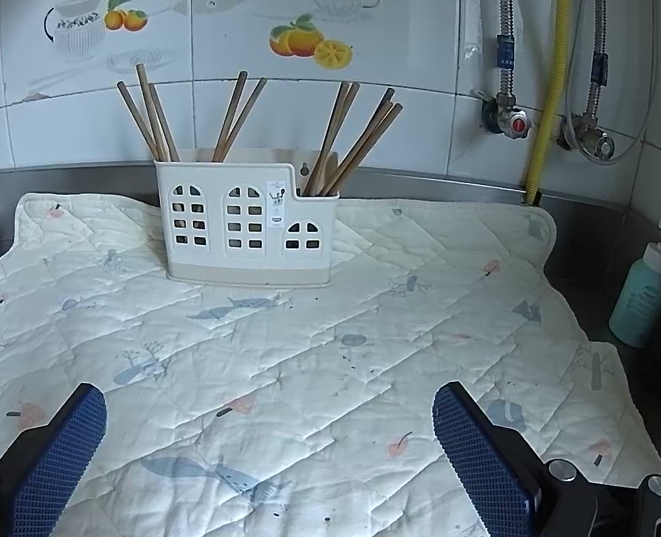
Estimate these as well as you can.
- When you look at this picture and think about how far things are from the camera, which would you say is nearer, point [455, 116] or point [98, 290]?
- Point [98, 290].
- Please compare point [34, 245] and point [364, 493] and say which is nearer to the camera.
- Point [364, 493].
- i need the depth for point [509, 442]
- Approximately 7.8 cm.
- Point [51, 377] vs point [265, 137], which is nearer the lens?
- Point [51, 377].
- Find the distance between point [509, 442] and point [34, 245].
- Approximately 63.7 cm.
